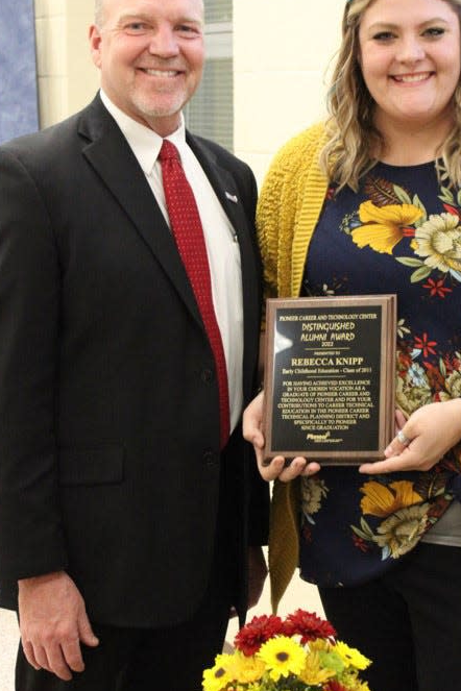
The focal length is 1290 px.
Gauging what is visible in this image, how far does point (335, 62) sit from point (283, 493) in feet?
2.34

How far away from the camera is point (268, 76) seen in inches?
139

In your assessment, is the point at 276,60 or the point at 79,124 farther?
the point at 276,60

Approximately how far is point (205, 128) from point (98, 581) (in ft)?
9.69

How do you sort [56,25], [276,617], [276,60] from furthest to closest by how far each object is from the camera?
[56,25]
[276,60]
[276,617]

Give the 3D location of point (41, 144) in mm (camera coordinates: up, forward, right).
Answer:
(311, 2007, -292)

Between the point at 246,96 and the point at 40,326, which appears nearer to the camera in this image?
the point at 40,326

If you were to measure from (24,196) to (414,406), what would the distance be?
658 mm

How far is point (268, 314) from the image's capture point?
1.95 metres

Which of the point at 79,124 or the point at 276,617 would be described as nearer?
the point at 276,617

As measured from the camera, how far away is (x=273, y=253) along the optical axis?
2.18 meters

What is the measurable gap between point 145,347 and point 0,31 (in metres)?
3.44

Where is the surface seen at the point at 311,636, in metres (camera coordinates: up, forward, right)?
(-0.32, 1.41, 0.09)

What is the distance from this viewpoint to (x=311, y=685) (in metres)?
1.36

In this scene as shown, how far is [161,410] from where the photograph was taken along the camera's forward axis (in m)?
1.98

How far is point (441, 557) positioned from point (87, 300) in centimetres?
65

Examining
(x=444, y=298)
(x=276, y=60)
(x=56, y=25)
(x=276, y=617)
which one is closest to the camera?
(x=276, y=617)

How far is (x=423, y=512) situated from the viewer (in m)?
1.91

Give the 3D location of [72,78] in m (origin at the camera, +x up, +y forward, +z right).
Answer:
(1.05, 5.09, -0.62)

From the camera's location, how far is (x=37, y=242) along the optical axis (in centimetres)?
191

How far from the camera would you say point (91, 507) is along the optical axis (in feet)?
6.52

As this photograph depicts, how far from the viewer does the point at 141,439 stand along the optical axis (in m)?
1.98

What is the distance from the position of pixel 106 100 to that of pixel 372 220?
49 centimetres
